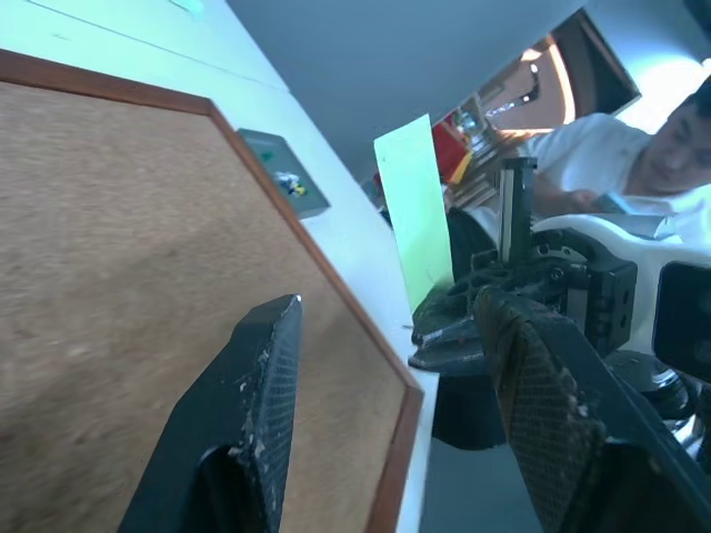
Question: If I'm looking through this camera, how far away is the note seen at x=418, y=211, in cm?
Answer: 15.7 cm

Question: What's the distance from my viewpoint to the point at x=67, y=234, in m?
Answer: 0.169 m

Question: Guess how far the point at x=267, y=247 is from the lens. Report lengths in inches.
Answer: 11.7 in

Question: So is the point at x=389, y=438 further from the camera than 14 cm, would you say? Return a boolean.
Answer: true

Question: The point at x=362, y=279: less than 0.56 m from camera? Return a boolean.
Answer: true

